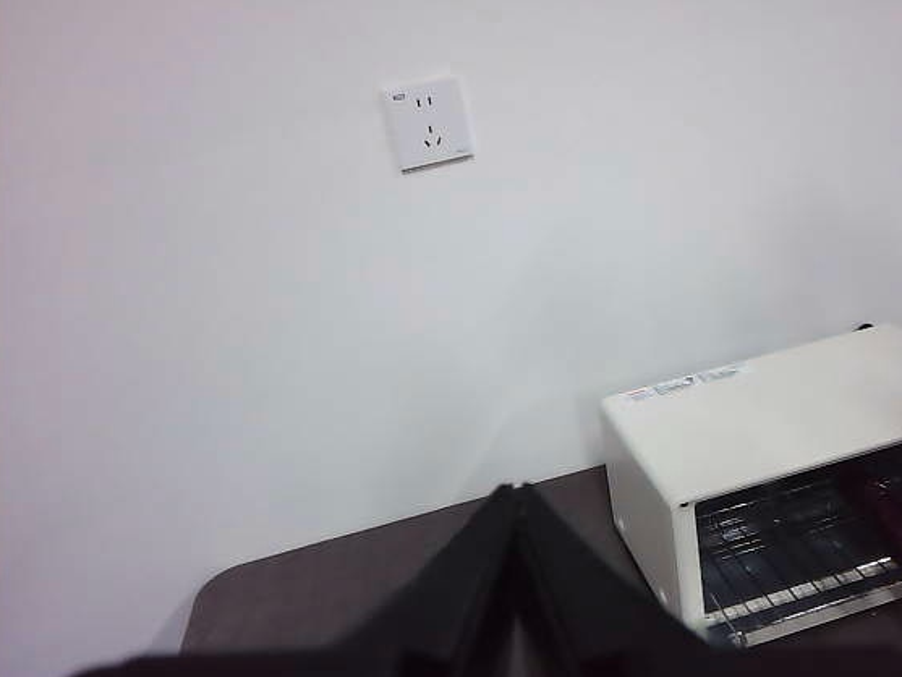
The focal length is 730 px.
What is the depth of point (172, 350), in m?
0.869
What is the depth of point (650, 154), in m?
0.900
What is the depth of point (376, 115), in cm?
81.7
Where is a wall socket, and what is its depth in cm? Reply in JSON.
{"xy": [428, 123], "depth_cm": 83.1}
